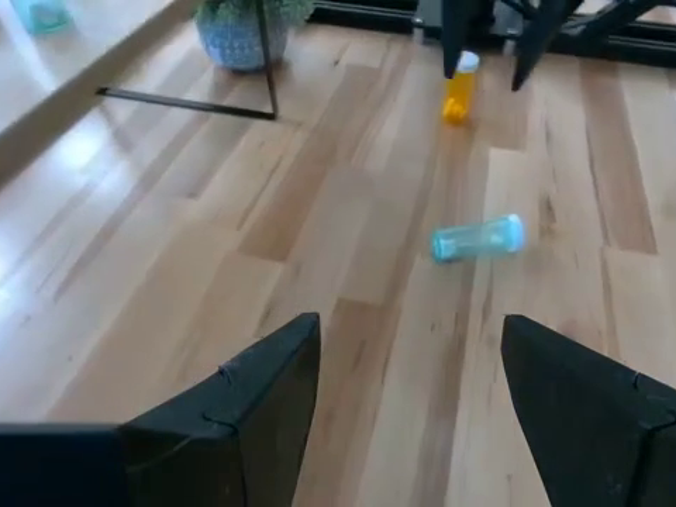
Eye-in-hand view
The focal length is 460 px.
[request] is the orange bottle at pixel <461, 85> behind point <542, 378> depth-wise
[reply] yes
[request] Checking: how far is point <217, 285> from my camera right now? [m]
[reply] about 0.319 m
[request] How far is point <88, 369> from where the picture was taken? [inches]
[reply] about 11.1 in
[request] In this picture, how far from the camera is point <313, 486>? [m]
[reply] about 0.233 m
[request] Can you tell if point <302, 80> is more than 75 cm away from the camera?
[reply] no
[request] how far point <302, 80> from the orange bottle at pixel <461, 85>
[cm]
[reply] about 17.6 cm
